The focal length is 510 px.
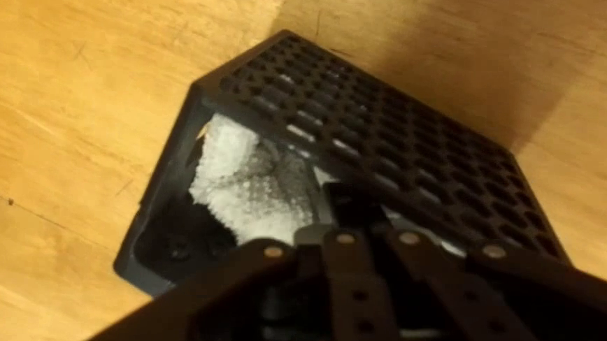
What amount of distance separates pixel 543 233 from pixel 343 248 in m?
0.102

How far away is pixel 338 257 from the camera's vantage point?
4.75 inches

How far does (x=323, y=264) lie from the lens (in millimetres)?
118

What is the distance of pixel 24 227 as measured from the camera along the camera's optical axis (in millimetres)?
362

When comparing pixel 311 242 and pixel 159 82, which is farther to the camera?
pixel 159 82

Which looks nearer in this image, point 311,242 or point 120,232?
point 311,242

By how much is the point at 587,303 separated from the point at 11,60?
1.086 ft

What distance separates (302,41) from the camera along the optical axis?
0.262 m

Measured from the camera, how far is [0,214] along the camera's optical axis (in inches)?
14.29

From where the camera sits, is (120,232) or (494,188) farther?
(120,232)

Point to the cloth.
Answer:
(252, 193)

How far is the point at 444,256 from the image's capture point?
0.125 metres

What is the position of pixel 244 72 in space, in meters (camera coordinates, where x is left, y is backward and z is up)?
(0.022, -0.191, 0.037)

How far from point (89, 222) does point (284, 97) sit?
22.6cm

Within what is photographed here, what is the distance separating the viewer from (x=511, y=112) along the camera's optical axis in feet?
0.881

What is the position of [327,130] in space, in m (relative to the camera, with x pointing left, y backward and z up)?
(-0.008, -0.180, 0.014)

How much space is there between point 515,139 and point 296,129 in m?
0.152

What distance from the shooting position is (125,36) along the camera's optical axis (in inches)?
11.44
